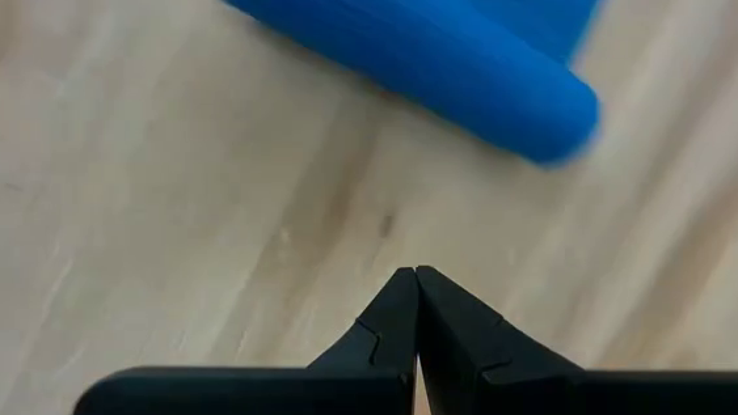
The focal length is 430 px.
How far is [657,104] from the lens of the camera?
0.159 meters

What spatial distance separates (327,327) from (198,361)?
0.139 feet

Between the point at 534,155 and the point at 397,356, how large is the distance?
96 millimetres

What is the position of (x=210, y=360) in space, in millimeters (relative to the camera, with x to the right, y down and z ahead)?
(-51, 50, 137)

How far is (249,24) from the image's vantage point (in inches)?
4.66

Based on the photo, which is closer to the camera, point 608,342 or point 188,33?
point 188,33

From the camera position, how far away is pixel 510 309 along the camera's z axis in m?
0.163

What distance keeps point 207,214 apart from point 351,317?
5.9cm

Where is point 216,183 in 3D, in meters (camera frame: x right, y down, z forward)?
(-0.045, -0.007, 0.126)

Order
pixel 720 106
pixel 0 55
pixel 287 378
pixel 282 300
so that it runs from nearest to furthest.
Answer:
pixel 287 378 < pixel 0 55 < pixel 282 300 < pixel 720 106

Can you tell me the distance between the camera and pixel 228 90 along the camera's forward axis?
0.396ft

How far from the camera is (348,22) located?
0.346 ft

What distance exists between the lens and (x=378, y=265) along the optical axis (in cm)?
14.5

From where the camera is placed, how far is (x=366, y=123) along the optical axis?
0.133m

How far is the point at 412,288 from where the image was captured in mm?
89

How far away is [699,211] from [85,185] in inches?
8.95

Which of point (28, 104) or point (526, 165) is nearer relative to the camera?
point (28, 104)

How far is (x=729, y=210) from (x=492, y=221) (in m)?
0.119

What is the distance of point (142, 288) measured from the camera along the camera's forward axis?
0.417ft

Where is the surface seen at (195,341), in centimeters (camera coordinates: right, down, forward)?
(-5.5, 4.2, 13.5)

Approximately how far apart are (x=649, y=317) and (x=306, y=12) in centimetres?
18.8

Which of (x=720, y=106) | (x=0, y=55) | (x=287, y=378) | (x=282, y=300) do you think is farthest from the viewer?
(x=720, y=106)

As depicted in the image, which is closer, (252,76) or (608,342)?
(252,76)
